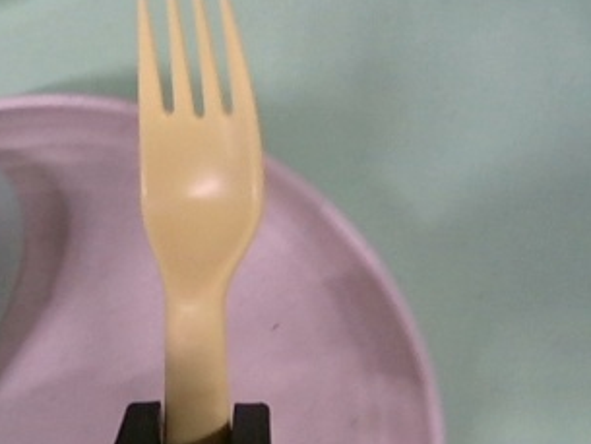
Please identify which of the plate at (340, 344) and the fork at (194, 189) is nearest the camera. fork
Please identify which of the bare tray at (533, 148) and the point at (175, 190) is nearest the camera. point at (175, 190)
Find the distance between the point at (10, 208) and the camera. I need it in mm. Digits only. 187
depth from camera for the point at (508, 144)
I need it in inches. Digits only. 8.4
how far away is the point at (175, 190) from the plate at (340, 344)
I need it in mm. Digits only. 89
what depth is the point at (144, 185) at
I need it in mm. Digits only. 145
